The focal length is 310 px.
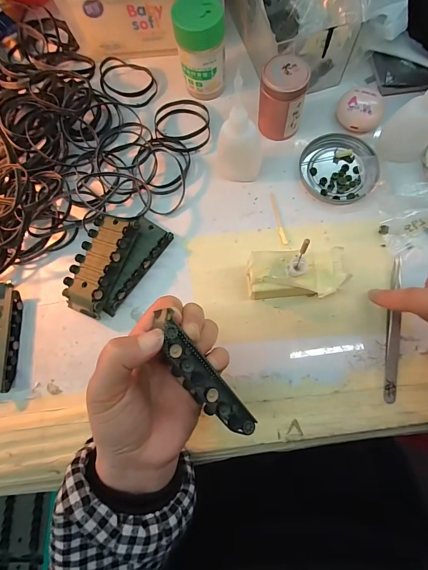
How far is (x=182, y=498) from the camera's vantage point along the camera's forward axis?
22.7 centimetres

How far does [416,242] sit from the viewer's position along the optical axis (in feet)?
0.95

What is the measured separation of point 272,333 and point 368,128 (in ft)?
0.79

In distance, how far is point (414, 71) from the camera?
1.097 ft

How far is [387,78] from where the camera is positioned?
13.39 inches

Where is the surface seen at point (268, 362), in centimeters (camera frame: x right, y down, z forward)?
(4.9, 7.0, 27.8)

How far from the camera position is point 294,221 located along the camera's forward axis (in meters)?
0.31

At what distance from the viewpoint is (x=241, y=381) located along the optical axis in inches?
10.85

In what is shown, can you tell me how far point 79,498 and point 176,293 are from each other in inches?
6.59

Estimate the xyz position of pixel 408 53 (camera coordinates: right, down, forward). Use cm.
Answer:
(21.7, -25.9, 33.1)

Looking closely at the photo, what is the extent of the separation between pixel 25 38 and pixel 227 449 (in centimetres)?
51.4

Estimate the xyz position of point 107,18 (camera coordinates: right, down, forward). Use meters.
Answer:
(-0.115, -0.288, 0.339)

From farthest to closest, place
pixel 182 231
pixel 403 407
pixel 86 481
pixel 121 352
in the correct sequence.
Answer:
pixel 182 231 > pixel 403 407 > pixel 86 481 > pixel 121 352

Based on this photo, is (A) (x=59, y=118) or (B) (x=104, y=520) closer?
(B) (x=104, y=520)

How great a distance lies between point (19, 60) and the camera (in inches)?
15.53

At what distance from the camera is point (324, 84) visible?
0.34 meters

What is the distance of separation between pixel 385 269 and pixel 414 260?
30 millimetres

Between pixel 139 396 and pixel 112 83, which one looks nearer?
pixel 139 396

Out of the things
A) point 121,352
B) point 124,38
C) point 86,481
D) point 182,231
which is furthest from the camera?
point 124,38

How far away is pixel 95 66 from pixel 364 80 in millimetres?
318

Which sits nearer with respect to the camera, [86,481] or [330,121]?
[86,481]

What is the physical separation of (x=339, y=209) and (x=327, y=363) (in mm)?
152

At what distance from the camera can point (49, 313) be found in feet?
1.02
